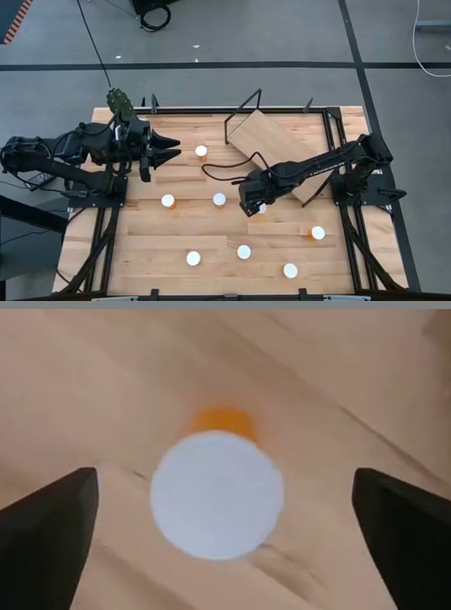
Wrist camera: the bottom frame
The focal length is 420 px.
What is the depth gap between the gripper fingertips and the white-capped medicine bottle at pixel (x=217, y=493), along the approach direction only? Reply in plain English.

Roughly 2.5cm.

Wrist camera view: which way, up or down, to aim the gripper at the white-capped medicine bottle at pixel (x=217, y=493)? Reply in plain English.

Should be down.

